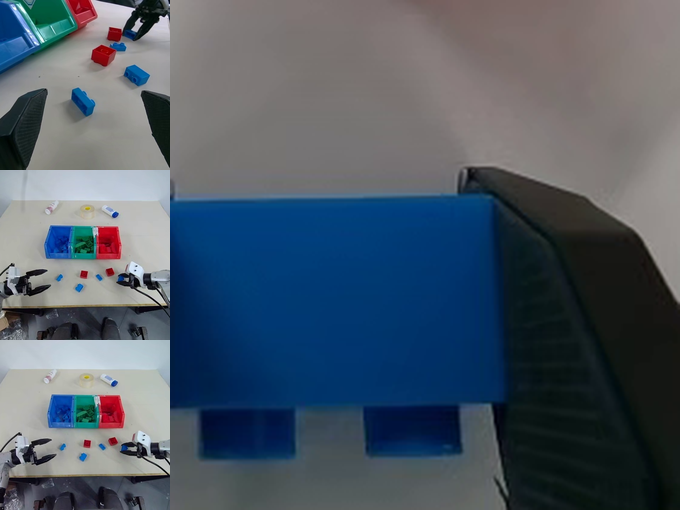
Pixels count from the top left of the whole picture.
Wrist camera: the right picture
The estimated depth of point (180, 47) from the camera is eleven centimetres.
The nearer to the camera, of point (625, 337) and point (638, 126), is point (625, 337).
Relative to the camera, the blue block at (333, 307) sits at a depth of nine centimetres.
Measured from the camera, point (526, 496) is nine centimetres away.
